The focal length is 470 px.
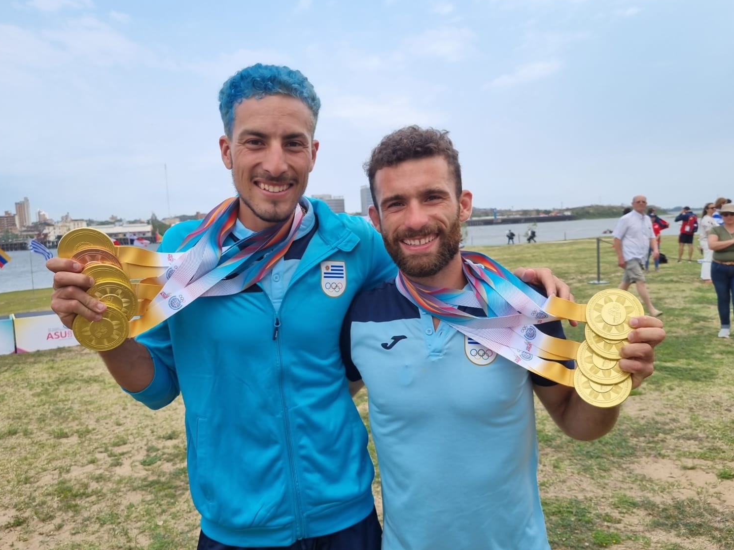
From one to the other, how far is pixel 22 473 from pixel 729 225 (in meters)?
10.0

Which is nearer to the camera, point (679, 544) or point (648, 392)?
point (679, 544)

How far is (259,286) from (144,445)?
444cm

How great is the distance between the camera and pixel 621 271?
15842mm

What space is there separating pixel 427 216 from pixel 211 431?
1.23m

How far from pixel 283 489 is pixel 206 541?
1.50 feet

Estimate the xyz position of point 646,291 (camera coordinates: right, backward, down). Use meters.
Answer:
(5.22, -8.98, 0.31)

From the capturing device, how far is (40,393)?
7.15 metres

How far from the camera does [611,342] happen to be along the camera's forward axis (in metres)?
1.71

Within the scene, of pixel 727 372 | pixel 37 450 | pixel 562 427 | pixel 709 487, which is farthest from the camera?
pixel 727 372

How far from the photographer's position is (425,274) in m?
1.84

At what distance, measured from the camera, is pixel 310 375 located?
1.92 m

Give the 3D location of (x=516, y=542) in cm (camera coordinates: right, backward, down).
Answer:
(56, -178, 100)

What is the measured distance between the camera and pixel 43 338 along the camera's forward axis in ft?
31.6

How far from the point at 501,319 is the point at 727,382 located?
19.4 feet

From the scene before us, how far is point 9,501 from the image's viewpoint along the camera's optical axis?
14.4 ft

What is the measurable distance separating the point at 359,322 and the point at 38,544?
3720mm

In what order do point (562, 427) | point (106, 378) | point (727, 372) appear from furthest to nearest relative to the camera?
point (106, 378) > point (727, 372) > point (562, 427)

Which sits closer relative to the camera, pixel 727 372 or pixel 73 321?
pixel 73 321

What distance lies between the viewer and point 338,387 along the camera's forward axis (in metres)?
2.01

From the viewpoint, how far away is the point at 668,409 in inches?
214

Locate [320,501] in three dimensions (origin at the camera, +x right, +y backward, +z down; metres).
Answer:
(-0.19, -1.90, 0.91)

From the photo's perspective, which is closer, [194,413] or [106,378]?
[194,413]
